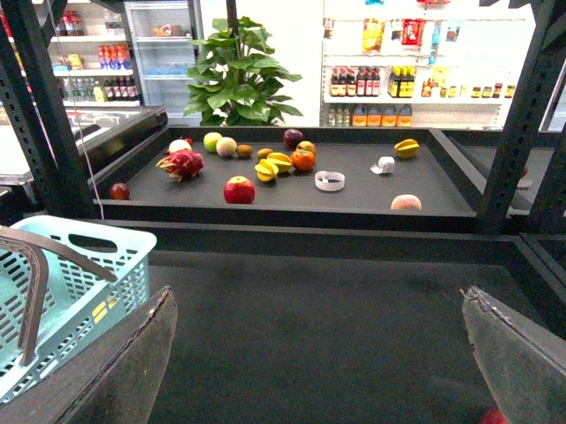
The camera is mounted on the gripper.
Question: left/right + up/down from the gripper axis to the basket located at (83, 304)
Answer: left: 26.4cm; down: 25.1cm

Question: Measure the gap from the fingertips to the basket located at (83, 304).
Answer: 44.3cm

